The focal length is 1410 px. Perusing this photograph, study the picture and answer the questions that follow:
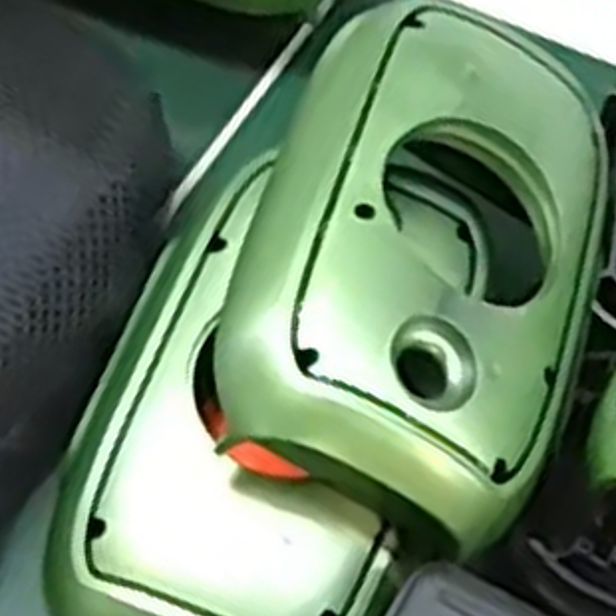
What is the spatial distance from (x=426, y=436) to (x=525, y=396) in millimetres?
30

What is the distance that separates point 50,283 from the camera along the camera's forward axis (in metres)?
0.370

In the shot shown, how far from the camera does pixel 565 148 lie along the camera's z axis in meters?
0.392

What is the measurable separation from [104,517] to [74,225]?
0.082 meters

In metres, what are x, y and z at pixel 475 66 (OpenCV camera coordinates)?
(0.045, -0.065, 0.387)

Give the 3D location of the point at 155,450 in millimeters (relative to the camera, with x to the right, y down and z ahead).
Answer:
(-39, 36, 357)

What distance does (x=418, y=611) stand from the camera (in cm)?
32.7

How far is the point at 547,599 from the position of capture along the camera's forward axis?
0.374m

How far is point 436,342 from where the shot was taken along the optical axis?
34.0 centimetres

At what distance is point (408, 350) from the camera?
0.339 metres

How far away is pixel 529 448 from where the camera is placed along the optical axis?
1.141 ft

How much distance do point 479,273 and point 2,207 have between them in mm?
132

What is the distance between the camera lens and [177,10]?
0.580m

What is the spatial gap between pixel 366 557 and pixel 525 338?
0.223 ft

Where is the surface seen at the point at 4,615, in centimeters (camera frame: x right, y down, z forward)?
(-8.1, 8.2, 36.8)

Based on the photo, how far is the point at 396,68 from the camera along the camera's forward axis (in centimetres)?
38.1
